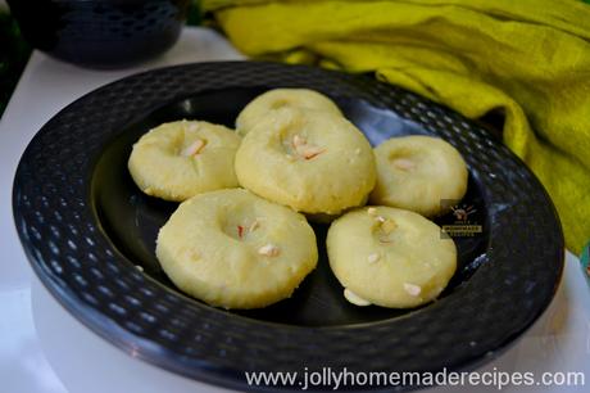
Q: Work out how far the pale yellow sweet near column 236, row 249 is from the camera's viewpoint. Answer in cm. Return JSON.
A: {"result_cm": 32.4}
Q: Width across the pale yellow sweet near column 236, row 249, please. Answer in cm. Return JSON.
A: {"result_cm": 5.0}
